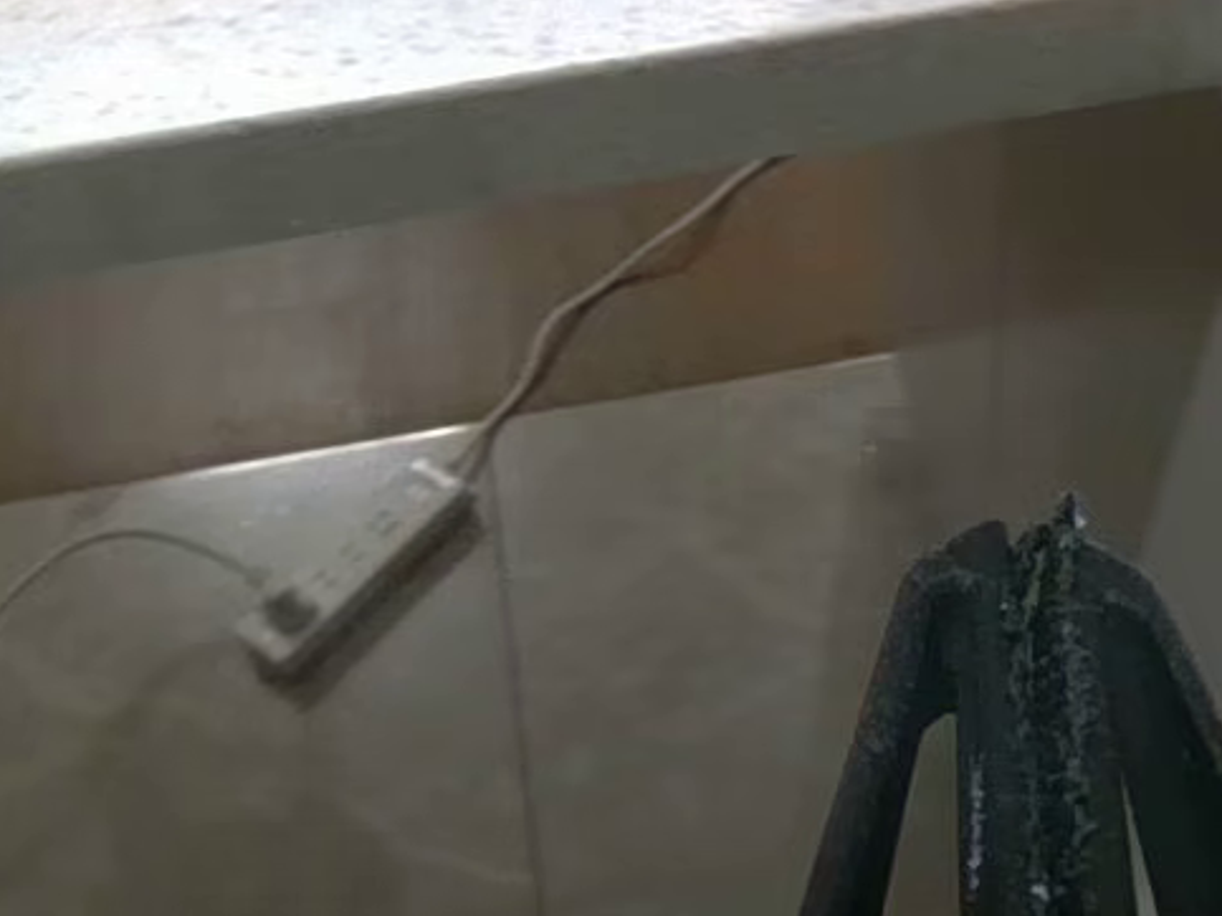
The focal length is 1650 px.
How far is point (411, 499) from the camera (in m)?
1.30
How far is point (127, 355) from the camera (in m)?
1.42
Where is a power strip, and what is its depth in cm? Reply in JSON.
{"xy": [312, 608], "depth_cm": 124.2}
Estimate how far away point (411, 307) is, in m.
1.43
